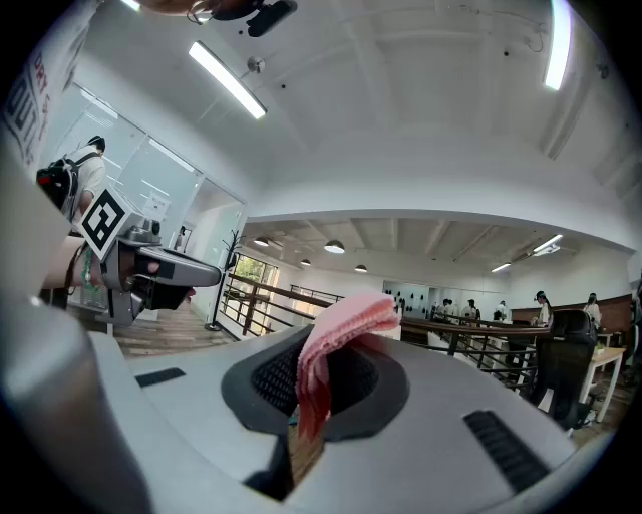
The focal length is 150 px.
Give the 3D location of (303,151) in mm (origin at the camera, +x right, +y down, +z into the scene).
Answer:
(-327, -1896, 2503)

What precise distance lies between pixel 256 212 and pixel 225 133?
1569mm

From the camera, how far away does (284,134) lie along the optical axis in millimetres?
2220

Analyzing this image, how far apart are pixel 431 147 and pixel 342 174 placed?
131.6 cm

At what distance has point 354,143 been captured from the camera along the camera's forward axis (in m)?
2.118

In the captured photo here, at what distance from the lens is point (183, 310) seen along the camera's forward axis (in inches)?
84.93

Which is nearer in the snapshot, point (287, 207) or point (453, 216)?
point (453, 216)

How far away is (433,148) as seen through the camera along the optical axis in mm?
1513

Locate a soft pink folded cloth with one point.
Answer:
(342, 325)

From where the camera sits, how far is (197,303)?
7.673 ft

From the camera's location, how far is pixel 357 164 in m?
1.962

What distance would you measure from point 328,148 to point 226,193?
1925 mm

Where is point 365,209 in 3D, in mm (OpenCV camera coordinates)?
(509, -505, 1667)

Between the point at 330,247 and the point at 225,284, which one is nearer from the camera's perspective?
the point at 225,284

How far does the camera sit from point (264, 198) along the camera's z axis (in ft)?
8.759

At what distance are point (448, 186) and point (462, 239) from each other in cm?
359.1

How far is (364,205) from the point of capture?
66.40 inches
